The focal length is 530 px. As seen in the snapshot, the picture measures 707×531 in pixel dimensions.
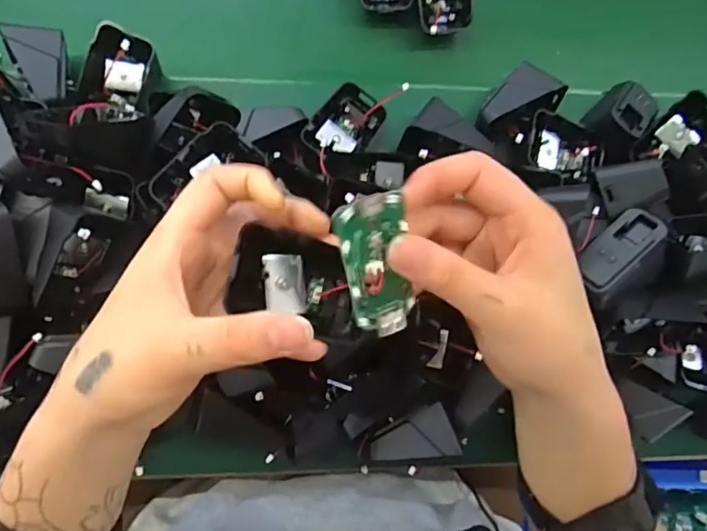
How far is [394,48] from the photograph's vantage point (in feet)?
1.445

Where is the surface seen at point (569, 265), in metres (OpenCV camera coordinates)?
(0.098, 0.000, 0.239)

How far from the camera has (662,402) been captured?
386mm

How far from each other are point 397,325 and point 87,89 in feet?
0.968

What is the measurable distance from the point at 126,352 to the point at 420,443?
0.229m

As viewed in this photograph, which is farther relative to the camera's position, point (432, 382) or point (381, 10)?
point (381, 10)

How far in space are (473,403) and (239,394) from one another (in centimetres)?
16.4

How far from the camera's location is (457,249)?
26.5cm

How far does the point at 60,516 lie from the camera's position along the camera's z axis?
0.244 m

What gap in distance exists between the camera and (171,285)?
0.220 meters

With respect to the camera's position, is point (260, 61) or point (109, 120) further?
point (260, 61)

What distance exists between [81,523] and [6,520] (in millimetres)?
33

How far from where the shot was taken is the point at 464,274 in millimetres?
221

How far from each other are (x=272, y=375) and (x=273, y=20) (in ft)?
0.949

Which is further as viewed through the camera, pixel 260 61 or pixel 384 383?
pixel 260 61

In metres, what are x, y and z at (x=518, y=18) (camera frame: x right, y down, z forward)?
(0.189, -0.283, 0.616)

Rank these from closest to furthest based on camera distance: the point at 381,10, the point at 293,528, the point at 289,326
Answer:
the point at 289,326
the point at 293,528
the point at 381,10

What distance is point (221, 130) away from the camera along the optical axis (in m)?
0.336

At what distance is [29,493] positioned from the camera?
234 millimetres

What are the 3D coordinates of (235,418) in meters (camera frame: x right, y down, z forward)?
(-0.080, 0.104, 0.352)

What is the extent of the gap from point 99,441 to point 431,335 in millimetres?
223

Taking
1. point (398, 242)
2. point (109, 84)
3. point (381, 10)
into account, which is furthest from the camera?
point (381, 10)

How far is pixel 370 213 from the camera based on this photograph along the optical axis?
0.706 ft
